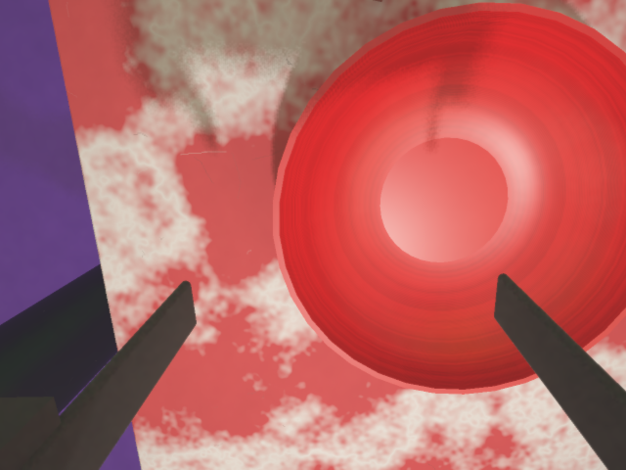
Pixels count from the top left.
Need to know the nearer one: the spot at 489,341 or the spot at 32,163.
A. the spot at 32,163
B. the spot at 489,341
B

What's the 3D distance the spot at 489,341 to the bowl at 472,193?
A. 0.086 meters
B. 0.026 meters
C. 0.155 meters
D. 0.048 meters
A

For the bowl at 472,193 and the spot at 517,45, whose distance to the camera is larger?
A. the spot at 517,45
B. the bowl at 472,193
B

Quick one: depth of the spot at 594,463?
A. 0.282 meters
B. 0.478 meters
A

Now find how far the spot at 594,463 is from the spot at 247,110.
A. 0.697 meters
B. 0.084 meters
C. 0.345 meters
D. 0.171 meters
C

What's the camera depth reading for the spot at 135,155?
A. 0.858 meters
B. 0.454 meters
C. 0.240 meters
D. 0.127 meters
C

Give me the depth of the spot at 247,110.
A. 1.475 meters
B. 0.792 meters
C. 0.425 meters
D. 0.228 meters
D

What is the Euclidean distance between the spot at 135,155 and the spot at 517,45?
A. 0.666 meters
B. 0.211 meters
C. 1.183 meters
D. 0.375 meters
B

